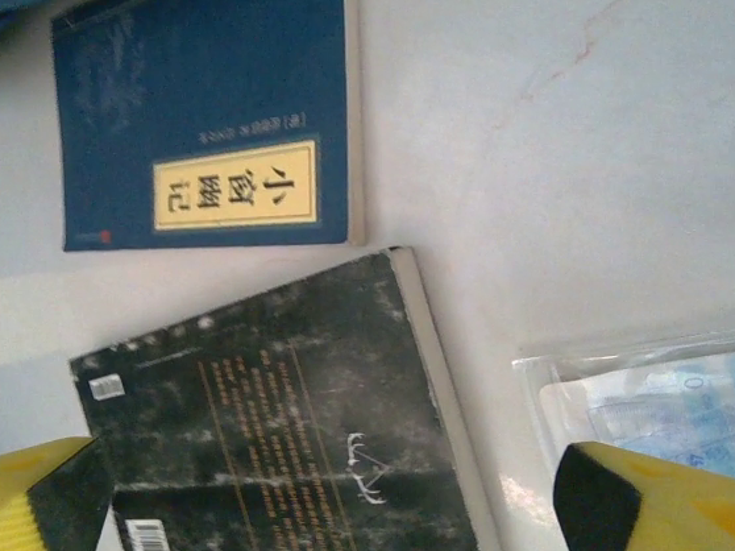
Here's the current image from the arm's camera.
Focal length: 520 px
Operator: If the camera wanted to lean toward the book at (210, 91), which way would it lean, left or right?
Robot: left
Operator: Which side of the image, right or left, is farther from the book?
Robot: right
